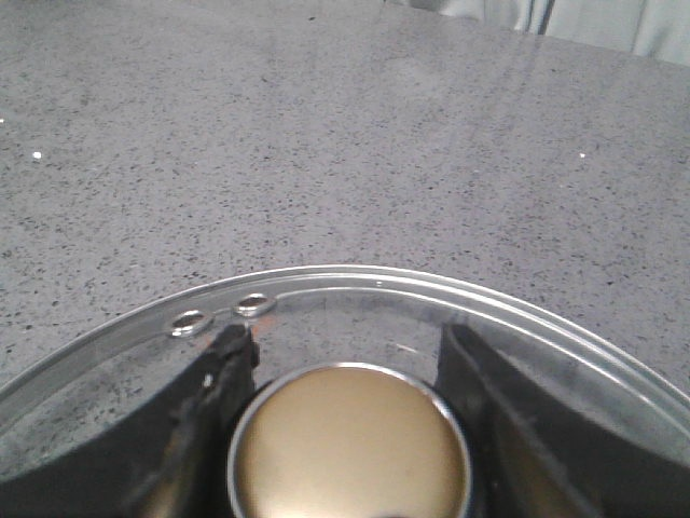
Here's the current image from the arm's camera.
Prompt: Say how far the spot at (185, 80) is from the spot at (388, 96). (Unit: inches) Leave out the unit.
Response: 6.1

Prompt: Looking at this photo, what's the depth of the spot at (625, 334) (inches)? Leave out the unit.
Response: 9.4

Prompt: Can you measure the spot at (625, 334) to the spot at (511, 31) (inches)? Leave out the unit.
Response: 14.7

Prompt: How big is the depth gap between the spot at (185, 80) and the spot at (574, 467) (inches)? Leave out the unit.
Response: 13.5

Prompt: Checking: how far is the spot at (388, 96) from my camera right now (inches)? Leave out the unit.
Response: 16.1

Prompt: Straight-line distance, the spot at (574, 467) to the spot at (173, 183) (inches)? Leave out the unit.
Response: 10.8

Prompt: Estimate depth: the spot at (173, 183). (Unit: inches) Leave out the unit.
Response: 11.8

Prompt: Could you estimate how far the spot at (511, 31) is from the camera (inches)? Leave out the unit.
Response: 20.5

